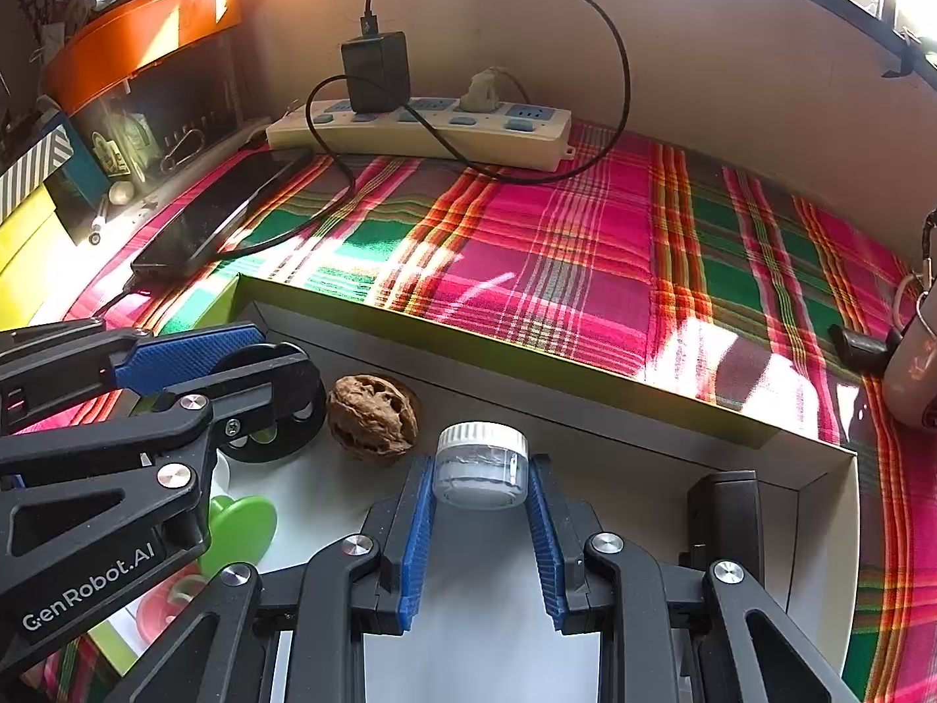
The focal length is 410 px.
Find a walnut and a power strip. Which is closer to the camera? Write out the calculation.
Walnut: at (371, 412), depth ≈ 11.4 cm
Power strip: at (513, 136), depth ≈ 23.7 cm
Compare the depths: 11.4 < 23.7
Closer to the camera: walnut
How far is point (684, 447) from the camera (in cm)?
12.1
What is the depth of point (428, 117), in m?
0.260
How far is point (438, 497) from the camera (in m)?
0.113
